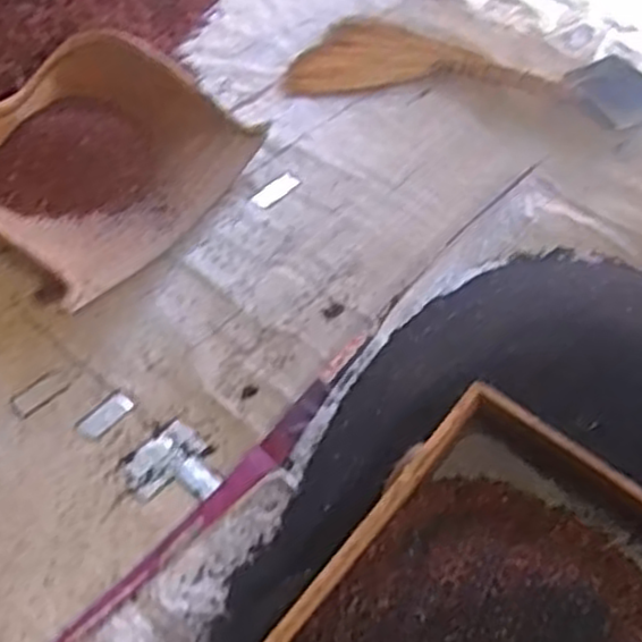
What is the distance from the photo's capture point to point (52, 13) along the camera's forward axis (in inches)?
75.86

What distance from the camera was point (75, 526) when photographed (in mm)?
1378

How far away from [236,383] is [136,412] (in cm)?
19.3

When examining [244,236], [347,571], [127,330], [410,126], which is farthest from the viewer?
[410,126]

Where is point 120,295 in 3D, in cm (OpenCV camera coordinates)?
(-41.2, -5.3, 166.1)

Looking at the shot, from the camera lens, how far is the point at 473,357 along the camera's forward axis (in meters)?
1.560

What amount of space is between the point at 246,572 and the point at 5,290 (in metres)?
0.792

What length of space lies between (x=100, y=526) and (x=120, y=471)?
4.11 inches

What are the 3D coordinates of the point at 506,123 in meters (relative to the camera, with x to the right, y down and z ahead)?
(0.448, -0.479, 1.943)

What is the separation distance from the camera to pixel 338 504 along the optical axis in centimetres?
140.4

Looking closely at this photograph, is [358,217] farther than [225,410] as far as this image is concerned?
Yes

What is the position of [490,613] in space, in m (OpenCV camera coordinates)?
(0.232, 0.399, 1.138)

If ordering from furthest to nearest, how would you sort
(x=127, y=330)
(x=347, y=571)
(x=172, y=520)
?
1. (x=127, y=330)
2. (x=172, y=520)
3. (x=347, y=571)

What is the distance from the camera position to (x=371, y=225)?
5.921ft

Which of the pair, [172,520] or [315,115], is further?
[315,115]

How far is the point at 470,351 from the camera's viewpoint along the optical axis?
1.570 m

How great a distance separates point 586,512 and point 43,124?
137.3cm

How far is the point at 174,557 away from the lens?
4.436ft

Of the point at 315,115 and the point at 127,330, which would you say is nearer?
the point at 127,330

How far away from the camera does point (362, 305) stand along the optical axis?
167.2 cm

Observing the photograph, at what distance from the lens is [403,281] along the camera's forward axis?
1694mm

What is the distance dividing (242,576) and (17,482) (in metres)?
0.430

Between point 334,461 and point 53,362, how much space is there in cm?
58.0
